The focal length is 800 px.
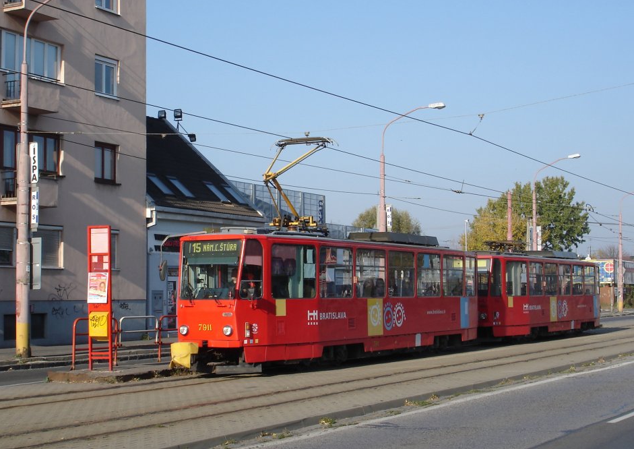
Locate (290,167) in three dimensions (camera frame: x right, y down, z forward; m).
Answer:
(-0.67, -1.42, 19.96)

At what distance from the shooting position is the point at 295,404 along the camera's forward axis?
1115 cm

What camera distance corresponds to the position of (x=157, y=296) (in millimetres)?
29960

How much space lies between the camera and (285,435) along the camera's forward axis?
881 centimetres

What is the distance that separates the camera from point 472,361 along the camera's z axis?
59.4ft

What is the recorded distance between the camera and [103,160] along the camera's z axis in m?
27.8

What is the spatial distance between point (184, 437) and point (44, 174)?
18.7 m

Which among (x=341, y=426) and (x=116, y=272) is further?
(x=116, y=272)

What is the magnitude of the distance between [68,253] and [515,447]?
67.8ft

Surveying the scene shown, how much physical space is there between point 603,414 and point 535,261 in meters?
16.2

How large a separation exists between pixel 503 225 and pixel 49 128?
51334mm

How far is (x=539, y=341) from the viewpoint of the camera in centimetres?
2674

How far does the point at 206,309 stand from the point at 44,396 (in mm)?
3709

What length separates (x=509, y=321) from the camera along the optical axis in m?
24.3

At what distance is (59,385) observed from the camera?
13592mm

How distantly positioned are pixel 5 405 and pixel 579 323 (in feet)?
74.4

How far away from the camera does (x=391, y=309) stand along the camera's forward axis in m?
18.6

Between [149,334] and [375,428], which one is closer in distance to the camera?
[375,428]

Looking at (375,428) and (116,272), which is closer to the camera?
(375,428)

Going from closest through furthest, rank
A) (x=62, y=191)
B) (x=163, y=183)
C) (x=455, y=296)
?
(x=455, y=296), (x=62, y=191), (x=163, y=183)

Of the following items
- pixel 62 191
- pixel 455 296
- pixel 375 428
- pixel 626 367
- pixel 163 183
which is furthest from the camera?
pixel 163 183

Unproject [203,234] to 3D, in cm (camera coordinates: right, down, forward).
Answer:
(-221, 20, 1552)

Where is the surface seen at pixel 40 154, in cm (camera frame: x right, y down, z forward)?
(-882, -224, 2552)
